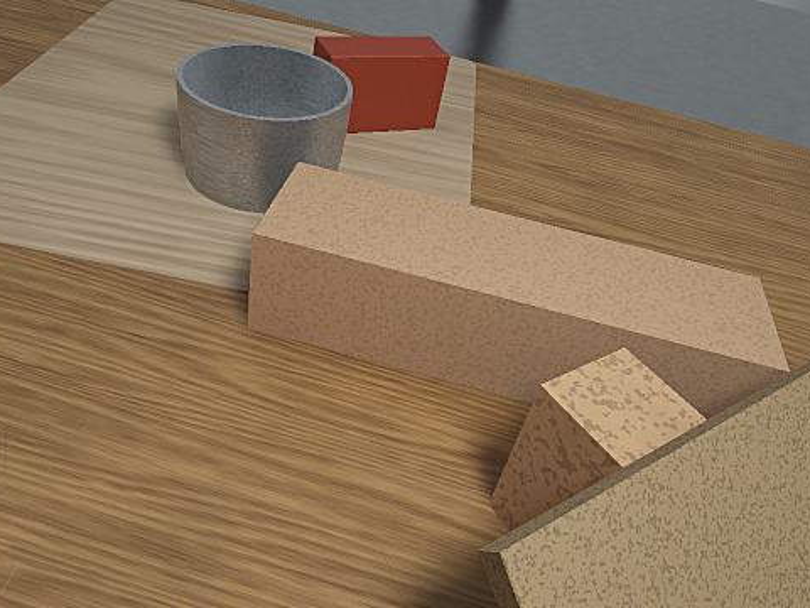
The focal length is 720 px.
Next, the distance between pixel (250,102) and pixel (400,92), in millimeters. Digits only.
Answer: 110
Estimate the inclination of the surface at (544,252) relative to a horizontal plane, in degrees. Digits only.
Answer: 0
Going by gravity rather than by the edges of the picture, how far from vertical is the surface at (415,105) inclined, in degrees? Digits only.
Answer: 0
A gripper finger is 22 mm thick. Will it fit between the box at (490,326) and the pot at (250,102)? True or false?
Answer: True.
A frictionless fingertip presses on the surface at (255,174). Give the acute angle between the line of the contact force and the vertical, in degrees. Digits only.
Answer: 86
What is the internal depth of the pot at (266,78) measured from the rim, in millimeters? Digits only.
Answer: 60
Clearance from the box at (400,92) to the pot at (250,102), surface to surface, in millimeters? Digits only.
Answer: 19
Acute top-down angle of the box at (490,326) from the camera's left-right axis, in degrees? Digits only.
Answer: 11
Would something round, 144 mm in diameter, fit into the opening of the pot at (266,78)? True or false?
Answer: False.
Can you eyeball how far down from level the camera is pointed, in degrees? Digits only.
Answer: 40
